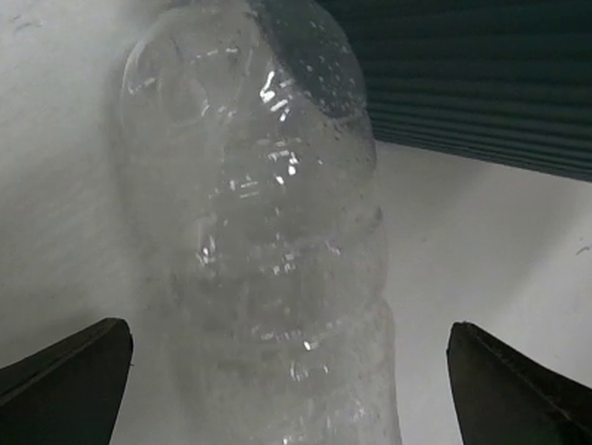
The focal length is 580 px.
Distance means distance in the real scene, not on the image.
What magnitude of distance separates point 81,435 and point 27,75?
0.09 m

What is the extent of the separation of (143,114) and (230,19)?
30 millimetres

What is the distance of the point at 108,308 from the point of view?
0.17 m

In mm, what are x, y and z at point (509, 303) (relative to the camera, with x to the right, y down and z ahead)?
(115, 44, 305)

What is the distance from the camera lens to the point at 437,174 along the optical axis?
0.25 meters

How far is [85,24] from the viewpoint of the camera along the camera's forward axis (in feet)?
0.50

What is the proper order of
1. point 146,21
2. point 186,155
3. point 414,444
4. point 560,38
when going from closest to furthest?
point 560,38, point 186,155, point 146,21, point 414,444

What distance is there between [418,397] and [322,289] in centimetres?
14.4

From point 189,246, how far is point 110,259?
3.4 cm

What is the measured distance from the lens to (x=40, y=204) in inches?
6.05

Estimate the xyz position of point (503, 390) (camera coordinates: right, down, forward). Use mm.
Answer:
(39, 31, 104)

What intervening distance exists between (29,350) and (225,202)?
2.79 inches

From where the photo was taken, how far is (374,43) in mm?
150

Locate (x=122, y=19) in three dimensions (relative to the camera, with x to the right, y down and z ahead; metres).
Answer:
(-0.047, -0.054, 0.159)

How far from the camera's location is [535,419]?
0.290ft

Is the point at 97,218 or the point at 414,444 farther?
the point at 414,444

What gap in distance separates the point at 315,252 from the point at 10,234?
3.13 inches

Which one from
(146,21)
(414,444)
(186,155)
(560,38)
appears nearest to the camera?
(560,38)

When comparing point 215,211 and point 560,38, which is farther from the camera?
point 215,211

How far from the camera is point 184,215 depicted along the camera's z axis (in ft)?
0.47

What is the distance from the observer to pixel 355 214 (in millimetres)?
156

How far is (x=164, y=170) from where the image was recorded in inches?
5.49
